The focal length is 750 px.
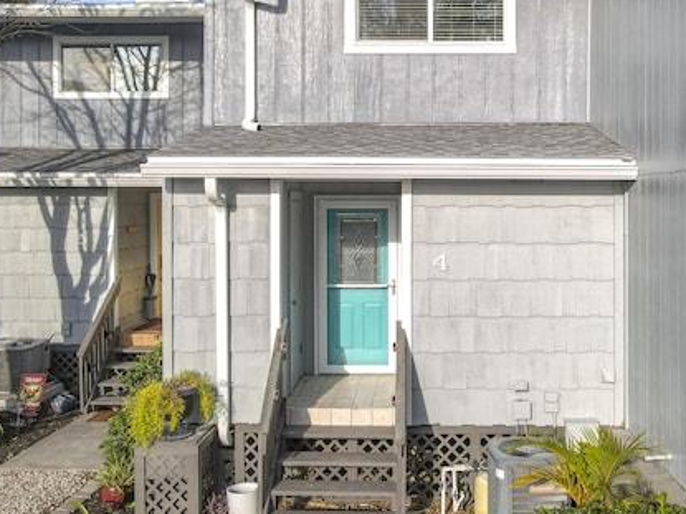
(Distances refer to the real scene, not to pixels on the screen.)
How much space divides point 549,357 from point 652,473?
137cm

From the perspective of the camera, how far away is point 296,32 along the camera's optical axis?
7.75m

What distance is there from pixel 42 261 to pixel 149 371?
2.66 meters

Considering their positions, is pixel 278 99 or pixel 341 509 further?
pixel 278 99

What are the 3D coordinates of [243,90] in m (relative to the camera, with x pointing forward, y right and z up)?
(7.87, -1.04, 1.76)

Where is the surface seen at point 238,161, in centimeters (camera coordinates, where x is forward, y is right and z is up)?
(656, -90, 84)

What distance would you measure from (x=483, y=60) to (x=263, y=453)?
4.44 meters

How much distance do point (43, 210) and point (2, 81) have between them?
2256 mm

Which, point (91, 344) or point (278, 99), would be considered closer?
point (278, 99)

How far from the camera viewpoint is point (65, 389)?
986 cm

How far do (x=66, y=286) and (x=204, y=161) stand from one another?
14.1 ft

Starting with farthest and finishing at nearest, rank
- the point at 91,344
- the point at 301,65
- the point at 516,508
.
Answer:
the point at 91,344
the point at 301,65
the point at 516,508

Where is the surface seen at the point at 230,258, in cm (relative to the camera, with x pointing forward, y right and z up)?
(695, -102, -1)

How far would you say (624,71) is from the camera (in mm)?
6497

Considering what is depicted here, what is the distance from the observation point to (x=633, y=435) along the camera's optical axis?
6421mm

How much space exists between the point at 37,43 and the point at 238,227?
18.7ft

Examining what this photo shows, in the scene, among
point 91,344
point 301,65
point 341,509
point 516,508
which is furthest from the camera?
point 91,344

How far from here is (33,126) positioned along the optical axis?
10.8 metres

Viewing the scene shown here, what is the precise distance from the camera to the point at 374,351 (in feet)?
26.9

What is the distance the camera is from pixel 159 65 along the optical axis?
1056 centimetres

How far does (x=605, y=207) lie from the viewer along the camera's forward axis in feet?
21.7

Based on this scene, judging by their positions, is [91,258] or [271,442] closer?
[271,442]

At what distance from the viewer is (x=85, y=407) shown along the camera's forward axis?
9.32m
